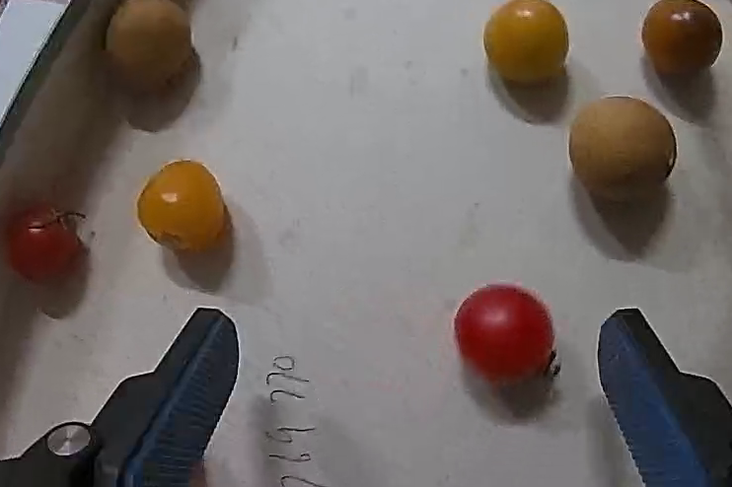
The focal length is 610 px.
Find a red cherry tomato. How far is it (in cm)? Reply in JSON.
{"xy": [503, 332], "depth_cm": 12.5}
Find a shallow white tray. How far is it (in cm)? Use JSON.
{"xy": [373, 470], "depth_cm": 13.1}
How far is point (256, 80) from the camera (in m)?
0.163
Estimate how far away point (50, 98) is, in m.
0.139
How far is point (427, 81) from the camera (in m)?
0.162
